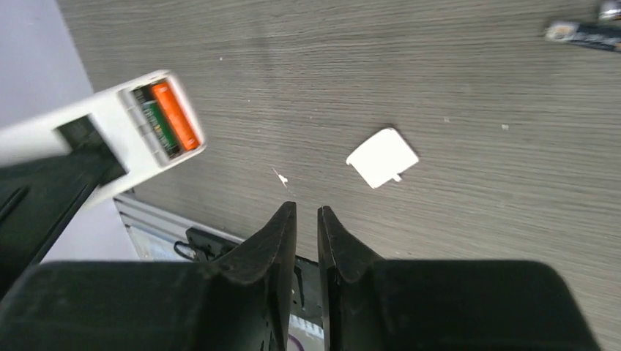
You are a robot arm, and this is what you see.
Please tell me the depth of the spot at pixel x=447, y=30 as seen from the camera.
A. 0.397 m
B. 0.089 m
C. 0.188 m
C
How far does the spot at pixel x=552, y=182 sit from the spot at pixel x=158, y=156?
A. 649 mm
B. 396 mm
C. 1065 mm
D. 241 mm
D
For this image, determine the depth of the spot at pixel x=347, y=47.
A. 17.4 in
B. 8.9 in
B
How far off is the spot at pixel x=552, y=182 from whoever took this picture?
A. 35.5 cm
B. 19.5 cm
B
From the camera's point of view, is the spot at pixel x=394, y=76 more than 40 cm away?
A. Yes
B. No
B
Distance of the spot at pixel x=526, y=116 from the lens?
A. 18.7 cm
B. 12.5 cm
A
